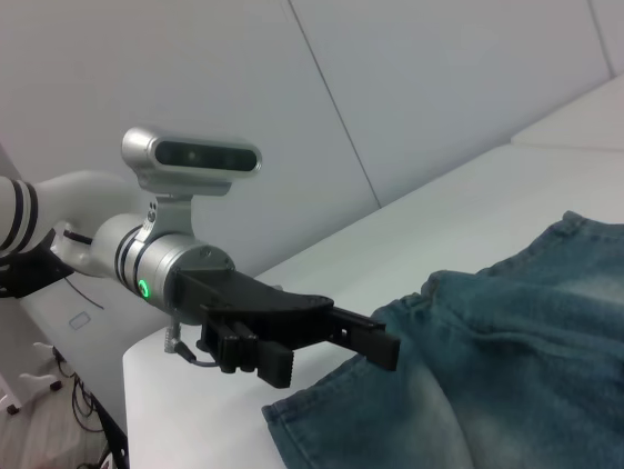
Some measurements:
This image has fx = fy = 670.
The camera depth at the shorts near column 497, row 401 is four hundred thirty-seven millimetres.
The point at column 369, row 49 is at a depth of eight hundred eighty-nine millimetres.
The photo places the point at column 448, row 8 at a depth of nine hundred millimetres.
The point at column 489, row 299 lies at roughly five hundred nine millimetres from the camera.
